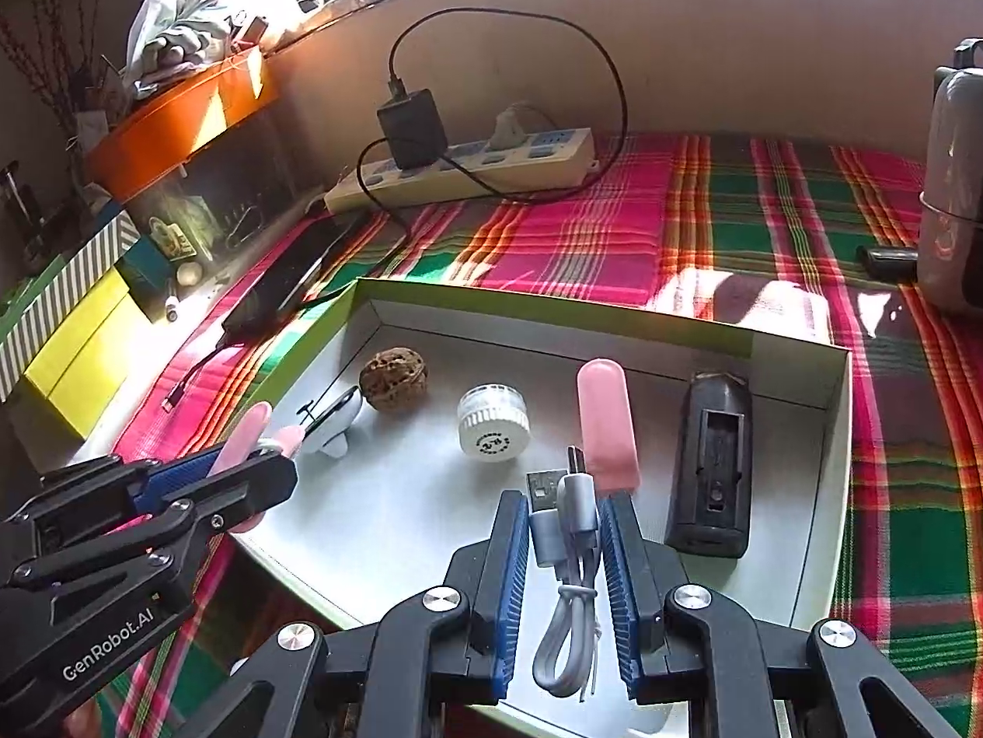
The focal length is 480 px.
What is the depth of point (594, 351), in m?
0.206
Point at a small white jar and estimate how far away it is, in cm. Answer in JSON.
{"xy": [490, 422], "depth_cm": 17.0}
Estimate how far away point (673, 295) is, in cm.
23.5
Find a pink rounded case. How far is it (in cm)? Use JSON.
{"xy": [248, 439], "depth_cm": 14.3}
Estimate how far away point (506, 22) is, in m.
0.352
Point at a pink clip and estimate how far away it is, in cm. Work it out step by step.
Location: (608, 424)
Opposite edges: (581, 430), (632, 423)
Apparent span = √((632 − 581)² + (430 − 423)²) = 51 px
Physical span ≈ 1.7 cm
Distance from the camera = focal length × physical span / apparent span = 480 × 1.7 / 51 = 16.0 cm
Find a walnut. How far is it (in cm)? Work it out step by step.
Location: (393, 378)
Opposite edges: (378, 353), (407, 402)
Apparent span = √((407 − 378)² + (402 − 353)²) = 57 px
Physical span ≈ 2.5 cm
Distance from the camera = focal length × physical span / apparent span = 480 × 2.5 / 57 = 21.1 cm
